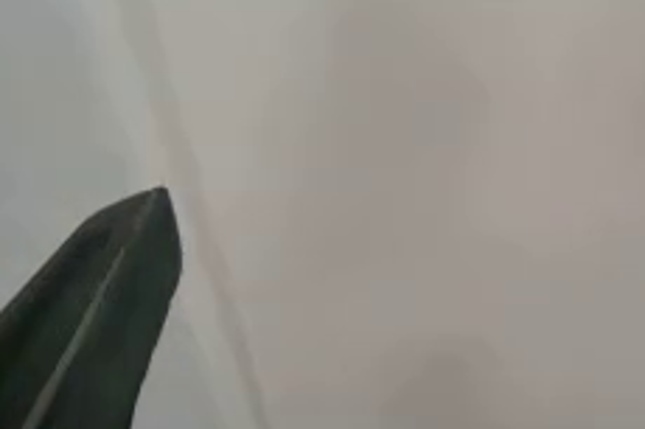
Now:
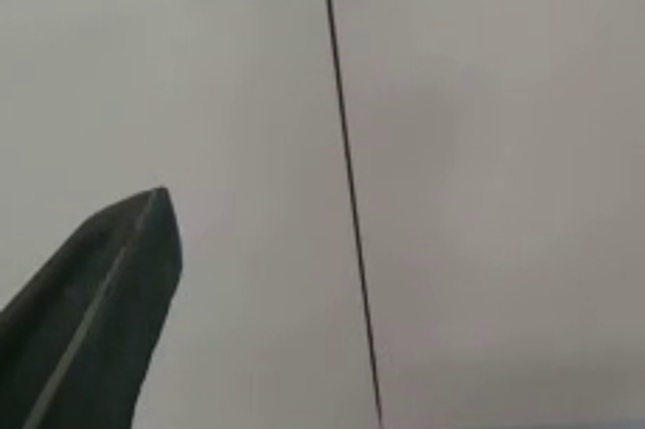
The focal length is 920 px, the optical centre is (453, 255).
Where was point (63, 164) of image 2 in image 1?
[510, 248]
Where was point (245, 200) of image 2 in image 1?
[632, 278]
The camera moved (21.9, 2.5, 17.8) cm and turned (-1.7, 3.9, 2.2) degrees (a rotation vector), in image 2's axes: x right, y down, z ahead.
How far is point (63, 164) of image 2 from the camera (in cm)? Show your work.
In image 1: (510, 248)
Lens distortion: small
Corrected for the turn = (510, 248) rotated by (1.7, -3.9, -2.2) degrees = (446, 220)
Parallax in x = 446 - 63 = 383 px
Pixels from centre = 446 - 453 = -7 px
Depth = (focal length * move right - pixels from centre * move ahead) / parallax = (920 * 21.9 - (-7) * 17.8) / 383 = (20148 - (-124.6)) / 383 = 20272.6 / 383 = 52.9 cm
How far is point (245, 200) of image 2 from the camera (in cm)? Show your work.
In image 1: (632, 278)
Lens distortion: small
Corrected for the turn = (632, 278) rotated by (1.7, -3.9, -2.2) degrees = (568, 245)
Parallax in x = 568 - 245 = 323 px
Pixels from centre = 568 - 453 = 115 px
Depth = (focal length * move right - pixels from centre * move ahead) / parallax = (920 * 21.9 - 115 * 17.8) / 323 = (20148 - 2047) / 323 = 18101 / 323 = 56.0 cm
